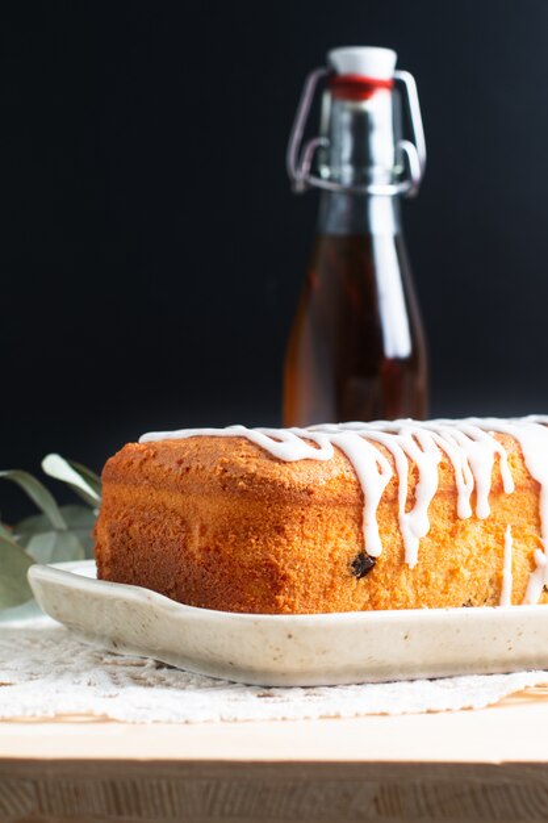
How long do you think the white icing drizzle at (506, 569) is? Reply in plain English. It's about 3 cm long.
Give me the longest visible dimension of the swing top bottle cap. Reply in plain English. Maybe 3 cm.
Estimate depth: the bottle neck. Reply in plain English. Its depth is about 88 cm.
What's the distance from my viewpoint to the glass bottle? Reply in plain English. The depth is 89 cm.
